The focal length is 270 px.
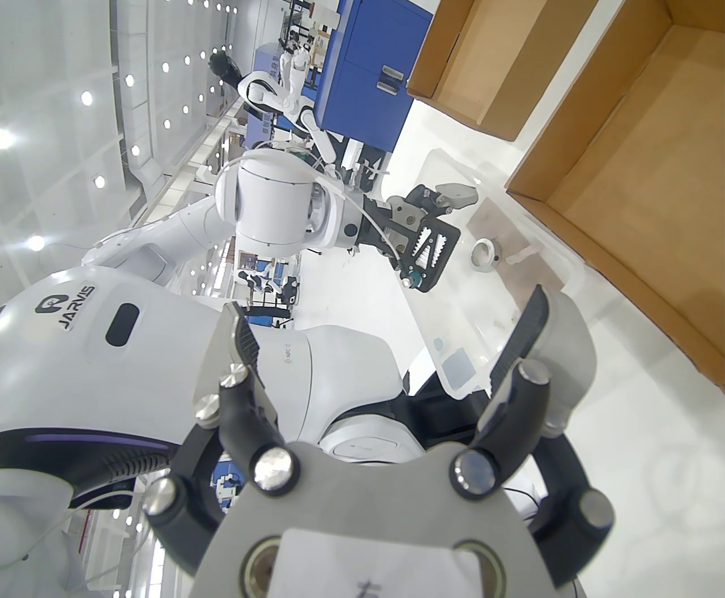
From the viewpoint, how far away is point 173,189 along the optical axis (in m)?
4.71

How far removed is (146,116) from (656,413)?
604.8 centimetres

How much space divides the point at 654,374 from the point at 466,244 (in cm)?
28.0

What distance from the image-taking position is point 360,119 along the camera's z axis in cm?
139.1

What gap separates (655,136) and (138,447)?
0.67m

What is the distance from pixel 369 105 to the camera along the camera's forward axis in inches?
53.99

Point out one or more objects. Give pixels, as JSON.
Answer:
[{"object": "ring", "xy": [483, 252]}]

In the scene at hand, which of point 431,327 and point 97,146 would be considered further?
point 97,146

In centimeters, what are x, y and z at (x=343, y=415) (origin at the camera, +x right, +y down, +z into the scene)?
(-5.2, 23.8, 48.4)

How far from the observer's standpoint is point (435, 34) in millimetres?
526

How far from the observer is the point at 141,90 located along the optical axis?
145.96 inches

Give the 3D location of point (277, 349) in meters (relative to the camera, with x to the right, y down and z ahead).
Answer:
(-0.168, 0.116, 0.477)

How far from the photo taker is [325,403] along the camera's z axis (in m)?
0.46

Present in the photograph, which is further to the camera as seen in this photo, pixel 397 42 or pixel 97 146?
pixel 97 146

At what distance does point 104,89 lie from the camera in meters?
3.08

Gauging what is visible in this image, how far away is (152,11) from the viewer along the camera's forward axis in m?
3.33

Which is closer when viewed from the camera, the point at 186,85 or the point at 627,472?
the point at 627,472

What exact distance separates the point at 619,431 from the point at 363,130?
60.57 inches
